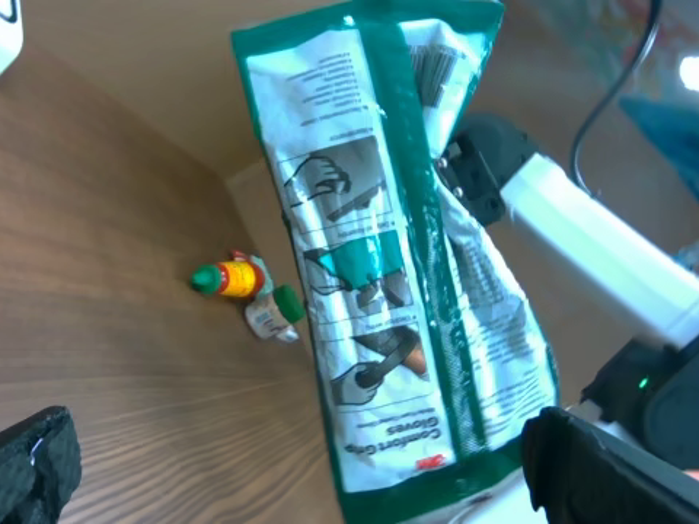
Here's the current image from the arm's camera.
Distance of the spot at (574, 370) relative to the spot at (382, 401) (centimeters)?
74.4
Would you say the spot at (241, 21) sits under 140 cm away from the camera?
Yes
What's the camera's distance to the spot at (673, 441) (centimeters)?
35.9
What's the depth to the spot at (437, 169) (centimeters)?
24.8
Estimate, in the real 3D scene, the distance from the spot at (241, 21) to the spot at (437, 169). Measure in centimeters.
62.6
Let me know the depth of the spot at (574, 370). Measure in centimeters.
87.3
